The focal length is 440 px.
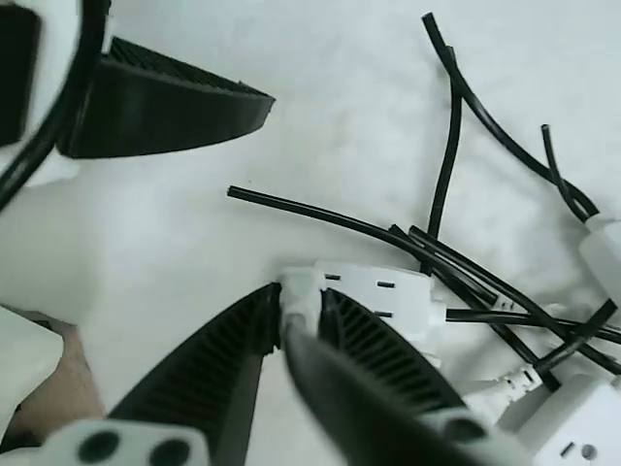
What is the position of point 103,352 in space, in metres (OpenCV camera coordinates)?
(-0.091, 0.050, 0.186)

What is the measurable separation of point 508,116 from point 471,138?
24 millimetres

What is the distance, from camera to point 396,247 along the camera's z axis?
198 mm

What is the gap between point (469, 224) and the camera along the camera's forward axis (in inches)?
8.13

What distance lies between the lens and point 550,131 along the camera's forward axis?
221mm

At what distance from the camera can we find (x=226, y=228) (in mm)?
201

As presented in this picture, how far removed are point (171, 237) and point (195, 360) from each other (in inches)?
4.45

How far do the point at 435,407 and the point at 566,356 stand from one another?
135mm

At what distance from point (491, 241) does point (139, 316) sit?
0.162 meters

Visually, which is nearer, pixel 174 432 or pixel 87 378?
pixel 174 432

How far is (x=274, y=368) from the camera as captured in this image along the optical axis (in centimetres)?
18.7

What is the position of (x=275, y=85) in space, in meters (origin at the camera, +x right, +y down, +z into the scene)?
(-0.022, -0.074, 0.221)

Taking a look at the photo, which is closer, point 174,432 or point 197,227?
point 174,432

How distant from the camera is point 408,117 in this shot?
219 millimetres

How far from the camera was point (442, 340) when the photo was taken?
0.630ft

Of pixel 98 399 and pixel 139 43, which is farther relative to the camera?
pixel 139 43

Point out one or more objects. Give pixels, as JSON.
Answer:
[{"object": "white socket", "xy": [374, 292]}]

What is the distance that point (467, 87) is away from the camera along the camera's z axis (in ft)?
0.682
